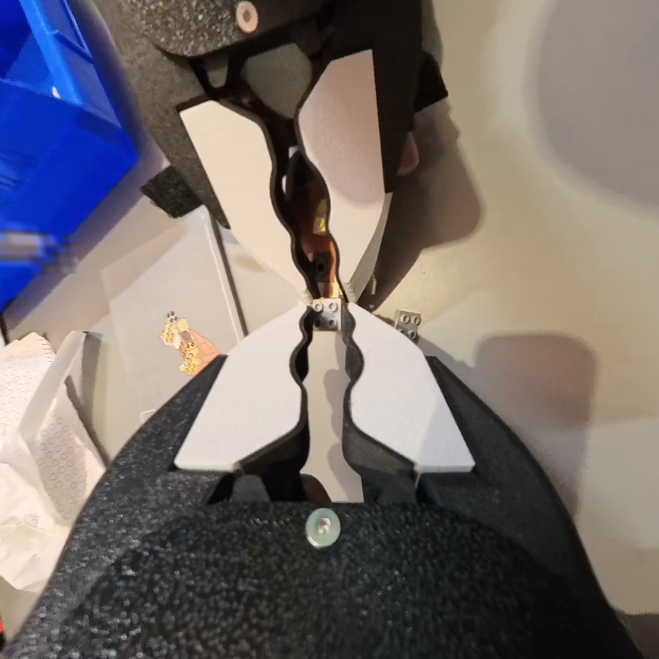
camera proximity the point at (x=361, y=365) vs the table @ (x=541, y=248): point at (x=361, y=365)
depth to the brown model @ (x=320, y=248) (mm): 151
front-most of the point at (x=495, y=396), the point at (x=11, y=548): point at (x=495, y=396)
the small grey plate @ (x=327, y=317) camera depth (mm): 139
Euclidean distance the point at (x=495, y=396) to the point at (x=361, y=365) (mm): 98
camera range to the point at (x=566, y=247) (mm): 136
range to the point at (x=305, y=25) (mm): 84
